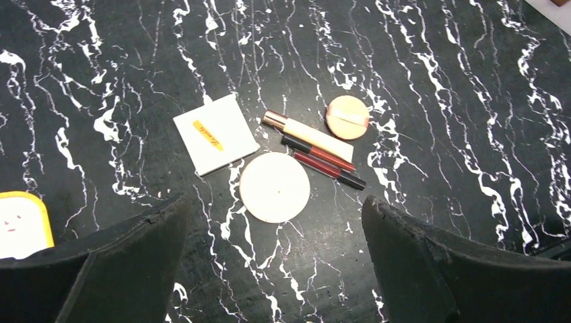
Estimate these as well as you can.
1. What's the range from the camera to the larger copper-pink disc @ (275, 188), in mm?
365 mm
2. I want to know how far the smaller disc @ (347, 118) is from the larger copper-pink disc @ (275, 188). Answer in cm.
13.4 cm
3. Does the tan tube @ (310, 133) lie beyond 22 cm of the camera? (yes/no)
yes
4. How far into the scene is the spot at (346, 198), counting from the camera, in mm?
387 mm
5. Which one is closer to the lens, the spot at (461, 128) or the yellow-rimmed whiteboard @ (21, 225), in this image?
the yellow-rimmed whiteboard @ (21, 225)
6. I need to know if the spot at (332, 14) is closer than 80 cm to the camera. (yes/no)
yes
